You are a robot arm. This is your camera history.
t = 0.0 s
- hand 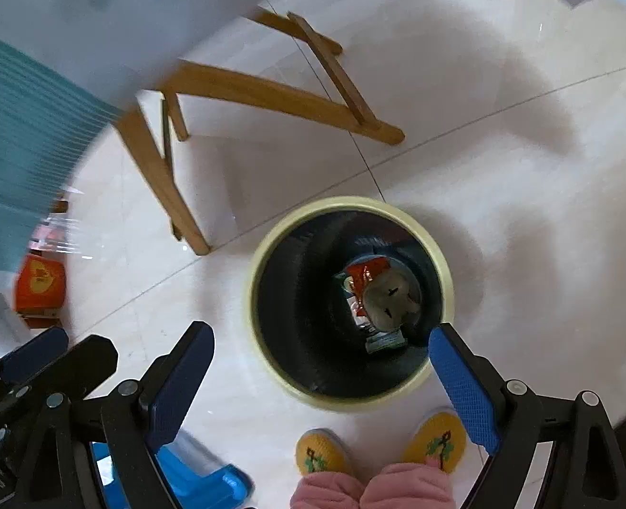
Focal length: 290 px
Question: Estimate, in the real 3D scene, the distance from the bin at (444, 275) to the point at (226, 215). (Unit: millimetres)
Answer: 560 mm

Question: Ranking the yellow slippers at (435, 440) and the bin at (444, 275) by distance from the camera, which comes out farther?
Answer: The yellow slippers

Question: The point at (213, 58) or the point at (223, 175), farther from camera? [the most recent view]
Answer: The point at (213, 58)

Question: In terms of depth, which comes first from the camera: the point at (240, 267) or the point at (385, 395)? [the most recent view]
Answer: The point at (385, 395)

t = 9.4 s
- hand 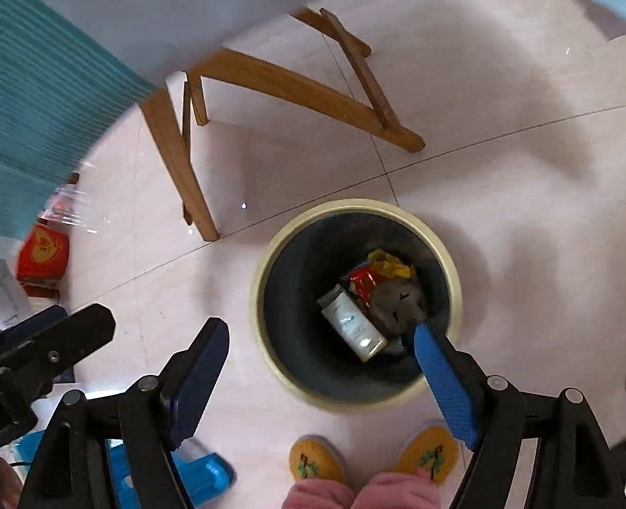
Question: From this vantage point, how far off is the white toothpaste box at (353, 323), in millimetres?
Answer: 477 mm

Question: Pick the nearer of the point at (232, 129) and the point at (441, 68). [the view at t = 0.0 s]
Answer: The point at (441, 68)

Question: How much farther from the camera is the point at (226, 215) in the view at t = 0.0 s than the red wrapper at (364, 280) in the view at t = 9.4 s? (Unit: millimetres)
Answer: 202 mm

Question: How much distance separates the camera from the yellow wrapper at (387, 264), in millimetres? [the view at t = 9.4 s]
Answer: 488 mm

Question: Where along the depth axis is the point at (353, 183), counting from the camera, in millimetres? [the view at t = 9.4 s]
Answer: 603 mm

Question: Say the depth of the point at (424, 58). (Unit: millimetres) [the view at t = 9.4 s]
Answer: 590 mm

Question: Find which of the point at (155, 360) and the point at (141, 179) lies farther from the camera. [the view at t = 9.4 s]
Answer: The point at (141, 179)

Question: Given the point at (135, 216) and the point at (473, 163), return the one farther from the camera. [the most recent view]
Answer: The point at (135, 216)

